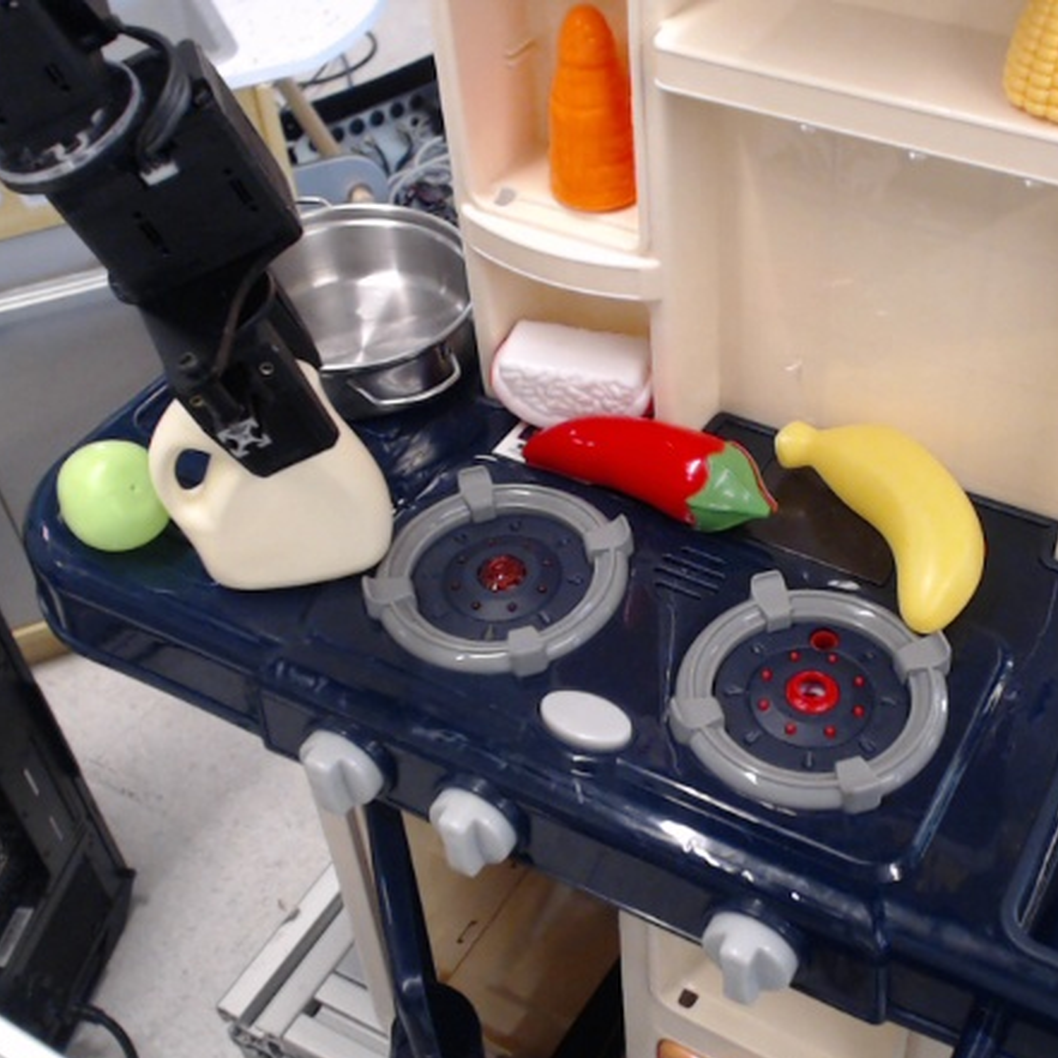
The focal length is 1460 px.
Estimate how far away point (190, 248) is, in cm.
36.8
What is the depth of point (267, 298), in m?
0.42
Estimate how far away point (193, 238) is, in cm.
36.6
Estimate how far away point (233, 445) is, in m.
0.37
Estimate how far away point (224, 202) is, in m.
0.36
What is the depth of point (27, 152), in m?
0.34
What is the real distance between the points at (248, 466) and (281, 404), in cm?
2.6
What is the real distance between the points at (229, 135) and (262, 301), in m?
0.08
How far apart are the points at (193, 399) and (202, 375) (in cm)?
3.0
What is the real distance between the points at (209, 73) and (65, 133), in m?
0.04
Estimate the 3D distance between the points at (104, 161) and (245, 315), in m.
0.09
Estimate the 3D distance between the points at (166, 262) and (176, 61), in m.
0.05
